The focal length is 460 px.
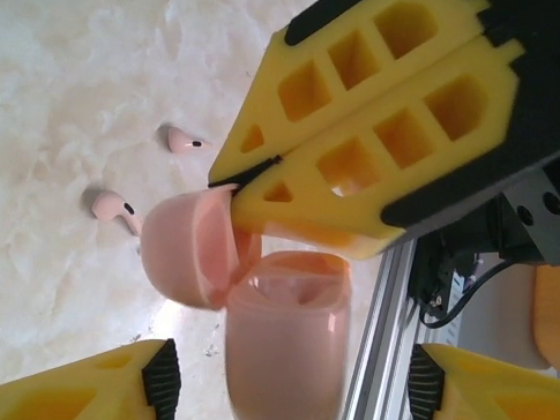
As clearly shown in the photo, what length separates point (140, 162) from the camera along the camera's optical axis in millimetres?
264

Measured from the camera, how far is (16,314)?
0.21 metres

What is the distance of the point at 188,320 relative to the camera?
0.903 ft

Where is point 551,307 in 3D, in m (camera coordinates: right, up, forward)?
(0.417, -0.150, 0.685)

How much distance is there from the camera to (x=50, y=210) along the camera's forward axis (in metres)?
0.23

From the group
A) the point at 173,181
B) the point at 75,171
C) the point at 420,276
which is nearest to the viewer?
the point at 75,171

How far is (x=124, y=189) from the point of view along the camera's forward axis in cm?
25.5

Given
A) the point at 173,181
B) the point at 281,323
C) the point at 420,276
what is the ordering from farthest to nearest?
the point at 420,276 → the point at 173,181 → the point at 281,323

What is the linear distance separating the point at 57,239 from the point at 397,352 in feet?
1.04

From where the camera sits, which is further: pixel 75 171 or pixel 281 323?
pixel 75 171

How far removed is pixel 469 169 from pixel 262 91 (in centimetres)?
4.5

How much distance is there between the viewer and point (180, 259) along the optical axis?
83 millimetres

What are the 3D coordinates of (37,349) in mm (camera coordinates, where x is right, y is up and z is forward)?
(-114, -65, 216)

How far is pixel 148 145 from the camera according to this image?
0.882 feet

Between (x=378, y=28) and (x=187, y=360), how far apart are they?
0.762 feet

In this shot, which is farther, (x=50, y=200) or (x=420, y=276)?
(x=420, y=276)

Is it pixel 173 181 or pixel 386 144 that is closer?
pixel 386 144

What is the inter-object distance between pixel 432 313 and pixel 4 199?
39.8 cm

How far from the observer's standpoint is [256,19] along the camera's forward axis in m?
0.35

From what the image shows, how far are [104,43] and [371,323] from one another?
0.30 m

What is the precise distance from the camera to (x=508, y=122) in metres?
0.08

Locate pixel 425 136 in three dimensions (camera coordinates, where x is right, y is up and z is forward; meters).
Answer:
(0.027, 0.014, 0.084)
